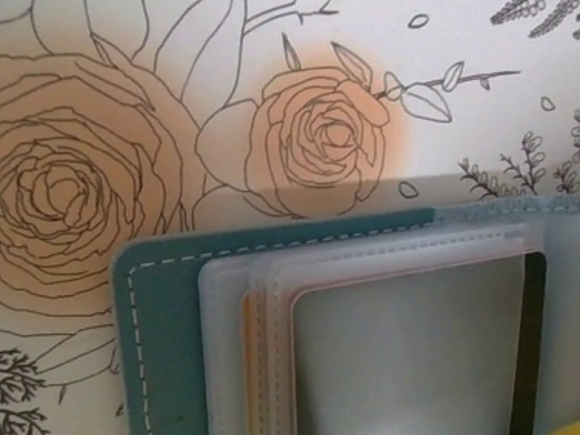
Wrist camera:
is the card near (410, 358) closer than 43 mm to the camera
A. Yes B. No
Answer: B.
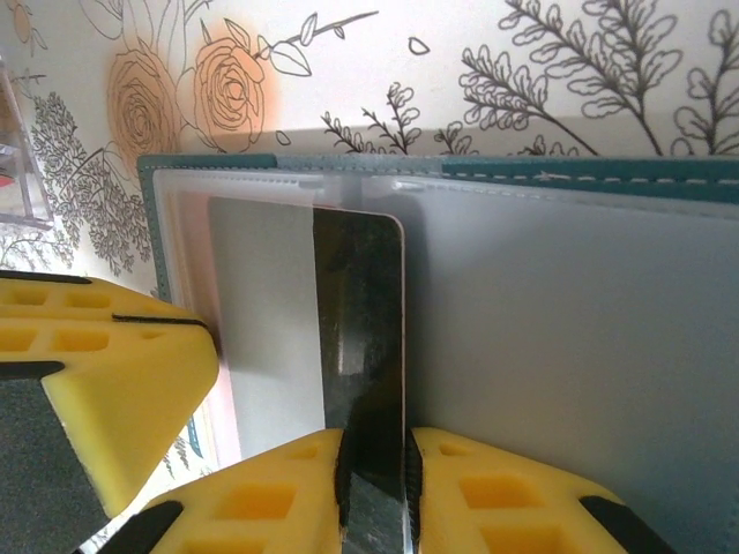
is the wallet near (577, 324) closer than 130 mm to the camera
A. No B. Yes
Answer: B.
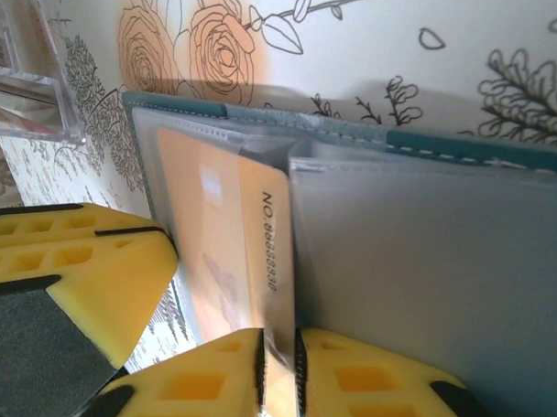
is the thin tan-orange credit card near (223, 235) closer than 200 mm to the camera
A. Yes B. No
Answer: A.
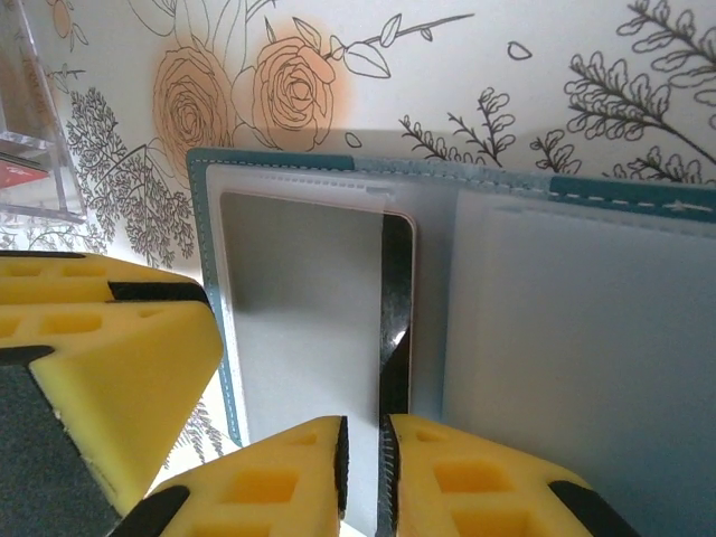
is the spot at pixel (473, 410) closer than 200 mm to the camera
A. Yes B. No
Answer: A.
